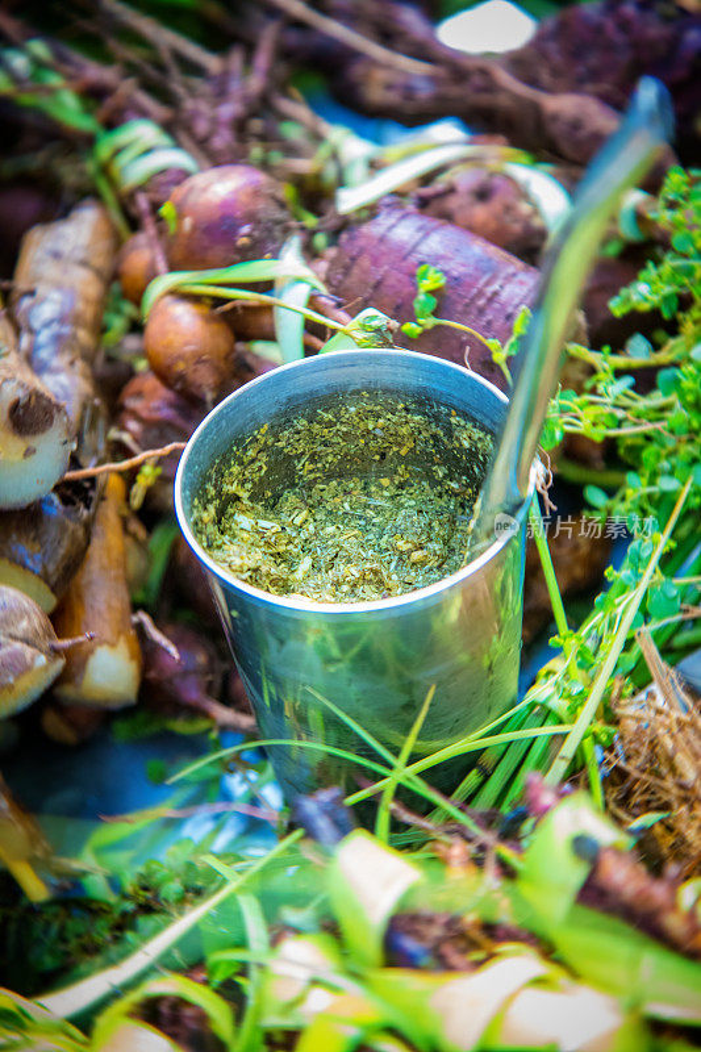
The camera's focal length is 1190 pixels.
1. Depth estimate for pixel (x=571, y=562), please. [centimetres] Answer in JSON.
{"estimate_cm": 34.6}
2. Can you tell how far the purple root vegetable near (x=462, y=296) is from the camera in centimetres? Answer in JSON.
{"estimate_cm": 32.0}
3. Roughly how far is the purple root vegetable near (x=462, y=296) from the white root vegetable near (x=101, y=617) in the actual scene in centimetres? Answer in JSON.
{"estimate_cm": 13.2}
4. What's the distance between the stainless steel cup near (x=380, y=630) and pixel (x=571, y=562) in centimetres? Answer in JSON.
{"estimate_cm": 11.5}
